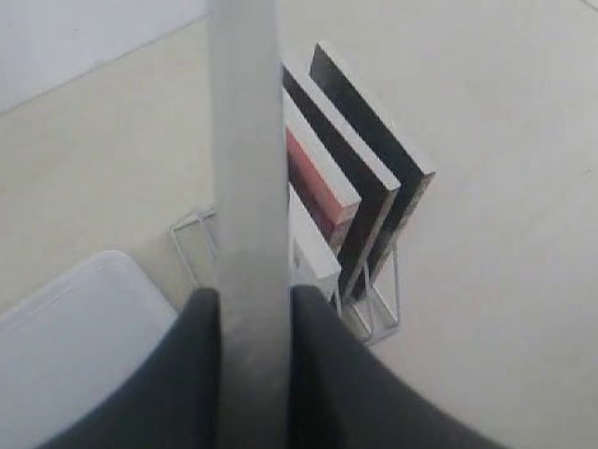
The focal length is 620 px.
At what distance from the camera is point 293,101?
1.626 feet

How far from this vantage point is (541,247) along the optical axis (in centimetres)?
65.9

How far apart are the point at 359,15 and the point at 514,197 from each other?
0.316m

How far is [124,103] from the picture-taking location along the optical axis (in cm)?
72.0

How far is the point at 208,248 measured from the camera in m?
0.632

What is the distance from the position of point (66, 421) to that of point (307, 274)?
0.907ft

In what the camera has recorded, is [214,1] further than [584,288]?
No

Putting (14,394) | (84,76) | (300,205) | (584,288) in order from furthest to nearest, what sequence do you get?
(84,76) → (584,288) → (14,394) → (300,205)

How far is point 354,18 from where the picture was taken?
0.817 meters

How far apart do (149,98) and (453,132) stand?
1.168 feet

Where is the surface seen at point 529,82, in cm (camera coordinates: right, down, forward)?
(27.7, -17.3, 77.6)

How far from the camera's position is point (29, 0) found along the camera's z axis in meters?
0.614

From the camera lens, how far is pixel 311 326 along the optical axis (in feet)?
0.325

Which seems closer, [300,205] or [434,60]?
[300,205]

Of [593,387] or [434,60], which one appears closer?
[593,387]

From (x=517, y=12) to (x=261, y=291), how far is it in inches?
33.35

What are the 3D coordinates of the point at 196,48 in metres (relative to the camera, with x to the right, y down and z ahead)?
(-0.129, -0.221, 0.772)

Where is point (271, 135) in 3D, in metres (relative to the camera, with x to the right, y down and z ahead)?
(-0.004, -0.014, 0.097)

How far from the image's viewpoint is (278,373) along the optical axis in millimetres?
98

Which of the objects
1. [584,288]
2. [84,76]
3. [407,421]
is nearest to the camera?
[407,421]

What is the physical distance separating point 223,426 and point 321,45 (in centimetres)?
42.0

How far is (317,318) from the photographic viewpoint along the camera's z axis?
0.333ft

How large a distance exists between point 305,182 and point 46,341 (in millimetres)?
295
